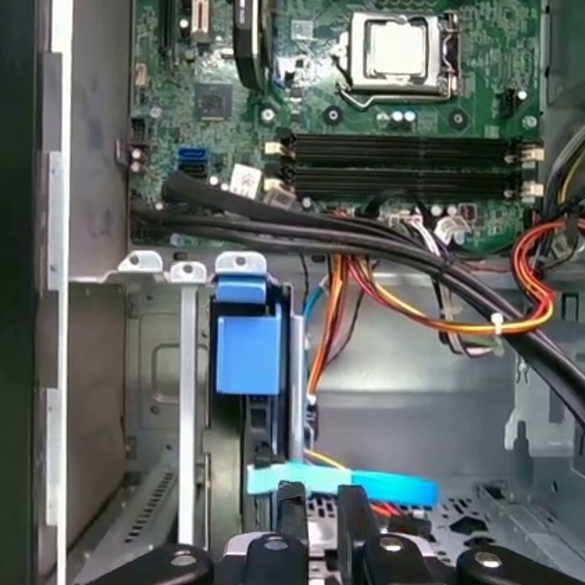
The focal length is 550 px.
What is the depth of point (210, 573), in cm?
10.0
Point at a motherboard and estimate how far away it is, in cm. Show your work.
Location: (311, 81)
Edge pixels: (131, 97), (540, 101)
Size in pixels = sqrt((540 - 131)^2 + (101 - 97)^2) = 409 px
Real size ≈ 24.6 cm
Distance from the camera = focal length * real size / size in pixels = 550 * 24.6 / 409 = 33.1 cm
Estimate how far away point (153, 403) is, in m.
0.340
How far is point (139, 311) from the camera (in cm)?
34.0
